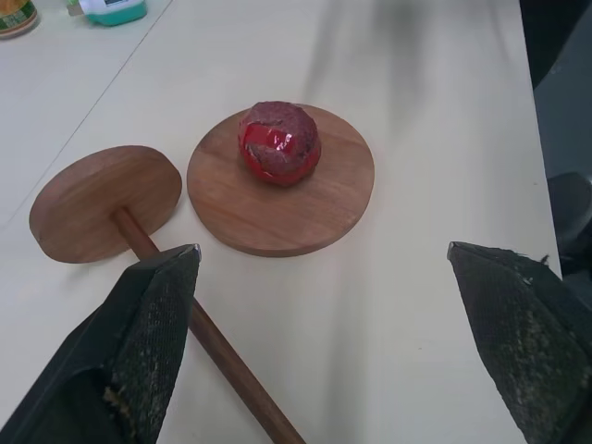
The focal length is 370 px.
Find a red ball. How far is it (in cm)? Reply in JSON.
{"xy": [278, 134], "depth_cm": 22.7}
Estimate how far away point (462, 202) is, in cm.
27.1
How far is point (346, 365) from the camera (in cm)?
21.5
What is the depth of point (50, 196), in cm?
18.8
